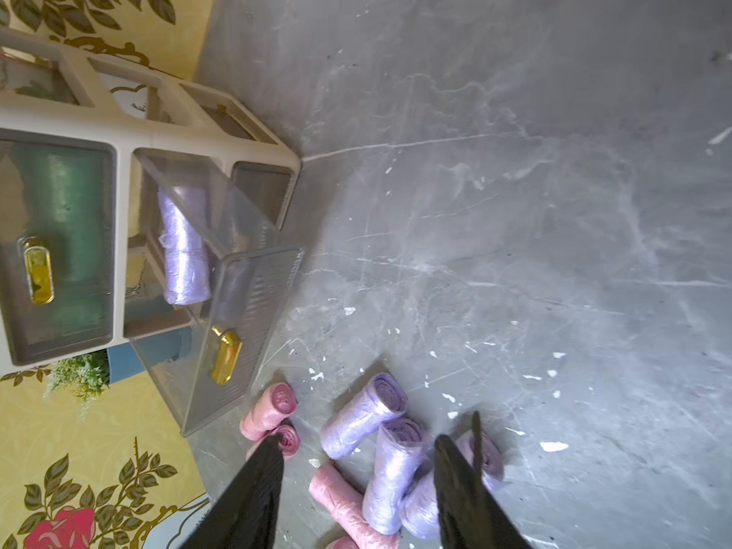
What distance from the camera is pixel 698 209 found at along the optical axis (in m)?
0.163

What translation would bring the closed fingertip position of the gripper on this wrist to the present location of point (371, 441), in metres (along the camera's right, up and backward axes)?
(0.009, -0.111, -0.228)

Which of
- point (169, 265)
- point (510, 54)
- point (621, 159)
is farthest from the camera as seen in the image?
point (169, 265)

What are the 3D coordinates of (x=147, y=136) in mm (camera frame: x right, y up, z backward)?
(-153, 90, -207)

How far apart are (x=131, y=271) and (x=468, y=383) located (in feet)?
0.984

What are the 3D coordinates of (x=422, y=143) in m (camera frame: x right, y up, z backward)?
(0.043, 0.095, -0.244)

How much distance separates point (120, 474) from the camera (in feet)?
2.016

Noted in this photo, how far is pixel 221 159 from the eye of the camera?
0.835 ft

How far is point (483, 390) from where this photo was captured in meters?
0.242

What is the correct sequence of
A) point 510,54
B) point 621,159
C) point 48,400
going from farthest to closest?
point 48,400, point 510,54, point 621,159

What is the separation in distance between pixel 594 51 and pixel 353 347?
27.0cm

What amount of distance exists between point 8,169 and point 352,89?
24.3 cm

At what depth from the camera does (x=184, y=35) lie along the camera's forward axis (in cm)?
42.2

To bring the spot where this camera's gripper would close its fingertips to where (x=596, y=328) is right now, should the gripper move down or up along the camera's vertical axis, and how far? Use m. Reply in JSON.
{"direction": "up", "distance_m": 0.021}

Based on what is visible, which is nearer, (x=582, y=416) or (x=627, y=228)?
(x=627, y=228)

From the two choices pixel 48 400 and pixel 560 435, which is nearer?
pixel 560 435

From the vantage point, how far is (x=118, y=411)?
661 mm

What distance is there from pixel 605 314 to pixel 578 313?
0.51 inches

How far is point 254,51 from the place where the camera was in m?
0.348

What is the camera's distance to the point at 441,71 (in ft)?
0.748

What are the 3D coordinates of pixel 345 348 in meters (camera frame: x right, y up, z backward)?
(-0.022, -0.073, -0.325)

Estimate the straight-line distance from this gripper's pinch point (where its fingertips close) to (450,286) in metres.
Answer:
0.173

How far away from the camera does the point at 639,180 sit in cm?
17.5

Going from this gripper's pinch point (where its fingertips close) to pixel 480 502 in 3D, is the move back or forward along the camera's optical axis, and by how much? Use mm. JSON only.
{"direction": "back", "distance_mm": 26}

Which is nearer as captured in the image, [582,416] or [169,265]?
[582,416]

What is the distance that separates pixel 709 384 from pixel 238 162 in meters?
0.339

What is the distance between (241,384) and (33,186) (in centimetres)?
19.6
